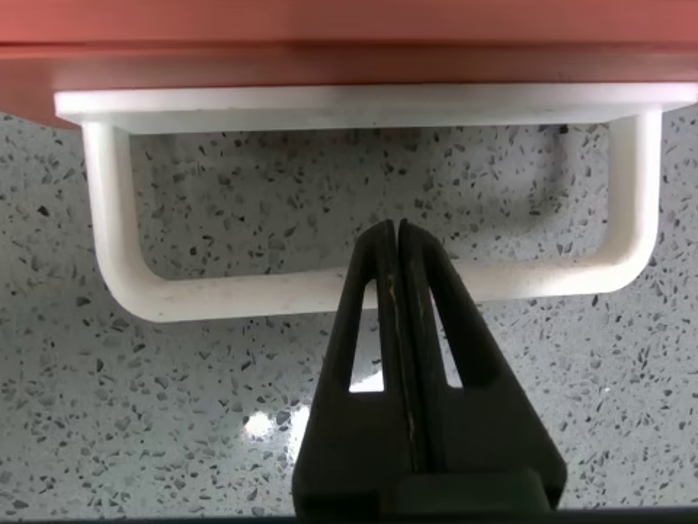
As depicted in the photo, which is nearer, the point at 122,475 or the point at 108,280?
the point at 108,280

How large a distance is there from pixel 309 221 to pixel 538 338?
9.5cm

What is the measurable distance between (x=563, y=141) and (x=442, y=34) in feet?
0.356

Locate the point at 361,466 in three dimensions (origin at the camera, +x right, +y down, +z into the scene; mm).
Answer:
(2, 30, 69)

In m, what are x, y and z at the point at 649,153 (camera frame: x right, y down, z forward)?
(0.081, -0.029, 0.124)

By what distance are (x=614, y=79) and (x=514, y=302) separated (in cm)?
8.9

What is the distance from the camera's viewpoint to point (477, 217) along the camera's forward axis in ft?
0.546

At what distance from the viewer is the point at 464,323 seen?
0.094 m

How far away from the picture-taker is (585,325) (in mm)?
175

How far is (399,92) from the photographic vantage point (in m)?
0.100

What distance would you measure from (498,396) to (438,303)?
3.0cm

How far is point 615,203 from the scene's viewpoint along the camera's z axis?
0.430 ft

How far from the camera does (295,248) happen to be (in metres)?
0.160

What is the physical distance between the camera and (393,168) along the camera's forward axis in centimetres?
16.1

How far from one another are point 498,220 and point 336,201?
5.8cm

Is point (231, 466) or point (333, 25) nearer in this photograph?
point (333, 25)

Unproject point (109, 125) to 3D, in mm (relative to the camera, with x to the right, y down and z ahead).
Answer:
(-55, -32, 109)

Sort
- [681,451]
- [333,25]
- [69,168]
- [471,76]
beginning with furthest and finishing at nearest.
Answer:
1. [681,451]
2. [69,168]
3. [471,76]
4. [333,25]

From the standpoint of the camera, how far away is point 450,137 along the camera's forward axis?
0.162 meters

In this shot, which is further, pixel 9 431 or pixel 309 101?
pixel 9 431

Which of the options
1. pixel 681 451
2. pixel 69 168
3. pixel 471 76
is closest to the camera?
pixel 471 76

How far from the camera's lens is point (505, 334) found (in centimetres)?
17.2

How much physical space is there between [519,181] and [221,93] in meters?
0.112
